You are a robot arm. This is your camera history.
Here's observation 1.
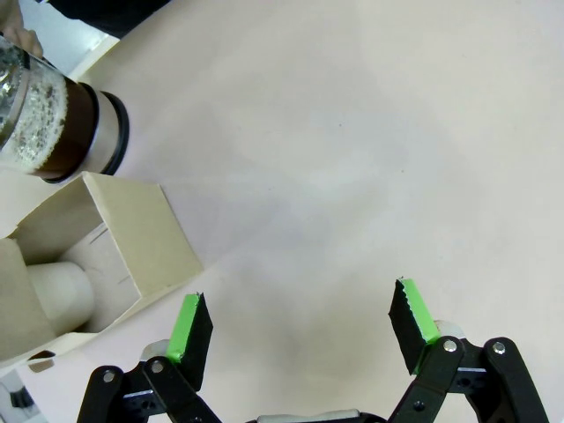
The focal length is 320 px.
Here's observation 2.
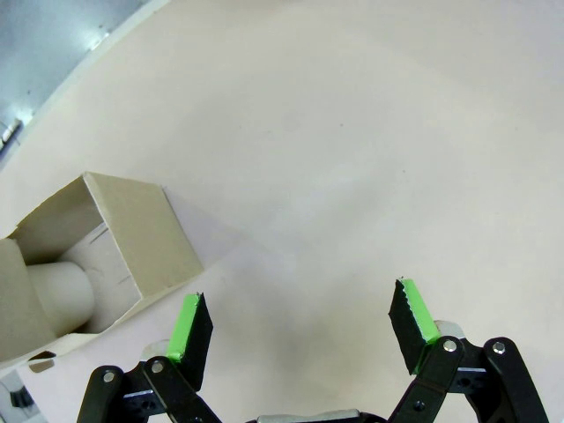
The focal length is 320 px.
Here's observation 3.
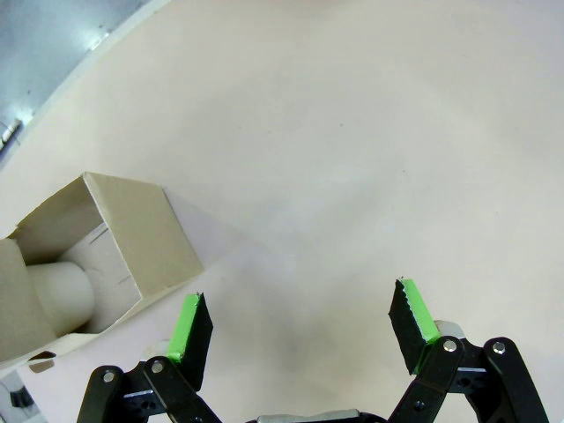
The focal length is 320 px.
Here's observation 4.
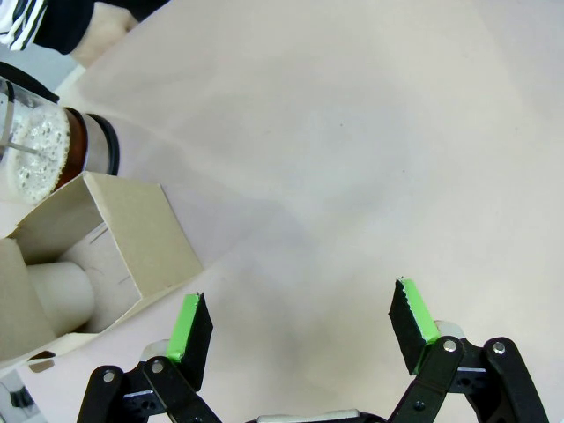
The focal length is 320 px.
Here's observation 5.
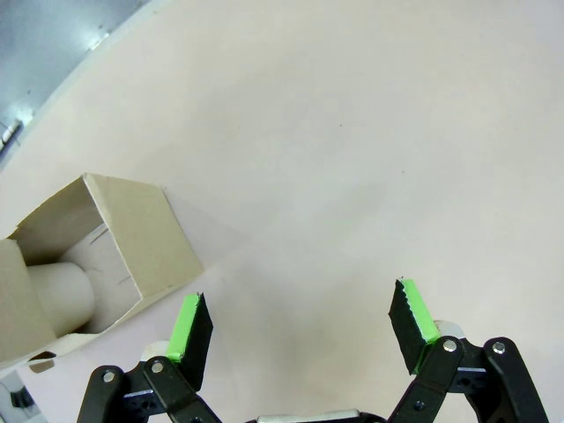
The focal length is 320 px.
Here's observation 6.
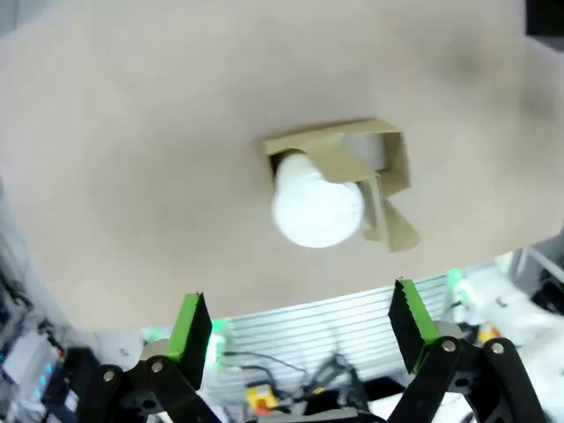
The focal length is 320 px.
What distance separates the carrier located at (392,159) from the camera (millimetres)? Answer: 461 millimetres
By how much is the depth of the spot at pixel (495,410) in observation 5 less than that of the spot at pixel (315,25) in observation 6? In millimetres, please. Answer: 324 millimetres
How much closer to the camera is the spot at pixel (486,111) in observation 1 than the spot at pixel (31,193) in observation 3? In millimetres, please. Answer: 60 millimetres
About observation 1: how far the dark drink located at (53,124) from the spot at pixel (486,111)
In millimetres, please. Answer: 343 millimetres
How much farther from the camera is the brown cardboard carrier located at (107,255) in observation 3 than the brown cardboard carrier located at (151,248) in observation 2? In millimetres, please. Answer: 70 millimetres
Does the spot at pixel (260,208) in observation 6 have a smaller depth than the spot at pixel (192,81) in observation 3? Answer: Nope
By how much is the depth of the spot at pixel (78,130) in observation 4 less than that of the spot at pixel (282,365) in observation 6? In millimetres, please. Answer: 638 millimetres
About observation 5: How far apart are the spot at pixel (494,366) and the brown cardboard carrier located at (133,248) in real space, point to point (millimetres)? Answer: 184 millimetres
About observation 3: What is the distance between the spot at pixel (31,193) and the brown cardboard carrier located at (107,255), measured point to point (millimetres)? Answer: 139 millimetres
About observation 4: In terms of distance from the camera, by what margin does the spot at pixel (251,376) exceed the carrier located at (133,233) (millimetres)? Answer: 57 millimetres
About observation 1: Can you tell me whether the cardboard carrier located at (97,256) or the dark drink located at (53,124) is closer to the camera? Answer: The dark drink
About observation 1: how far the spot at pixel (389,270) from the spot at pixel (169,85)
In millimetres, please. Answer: 245 millimetres
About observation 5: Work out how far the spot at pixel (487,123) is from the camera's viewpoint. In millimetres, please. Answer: 222 millimetres
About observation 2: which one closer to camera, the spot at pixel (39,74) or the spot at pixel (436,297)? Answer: The spot at pixel (436,297)
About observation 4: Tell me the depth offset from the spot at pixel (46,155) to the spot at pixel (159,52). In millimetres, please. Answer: 88 millimetres
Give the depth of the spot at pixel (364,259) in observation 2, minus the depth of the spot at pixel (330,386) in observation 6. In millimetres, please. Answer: -672 millimetres
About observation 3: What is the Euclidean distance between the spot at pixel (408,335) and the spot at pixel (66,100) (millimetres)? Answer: 377 millimetres
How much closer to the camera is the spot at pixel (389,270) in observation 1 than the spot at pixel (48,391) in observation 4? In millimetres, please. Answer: 41 millimetres
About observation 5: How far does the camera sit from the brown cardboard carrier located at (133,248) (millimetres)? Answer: 174 millimetres
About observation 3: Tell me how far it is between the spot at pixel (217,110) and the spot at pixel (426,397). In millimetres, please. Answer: 247 millimetres
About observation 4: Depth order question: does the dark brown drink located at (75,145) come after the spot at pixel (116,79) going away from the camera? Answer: Nope
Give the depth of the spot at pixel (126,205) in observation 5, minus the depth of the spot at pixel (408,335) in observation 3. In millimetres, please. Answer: 82 millimetres
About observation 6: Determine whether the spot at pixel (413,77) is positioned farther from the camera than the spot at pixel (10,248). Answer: Nope
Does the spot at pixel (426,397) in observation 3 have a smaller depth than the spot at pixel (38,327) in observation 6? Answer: Yep
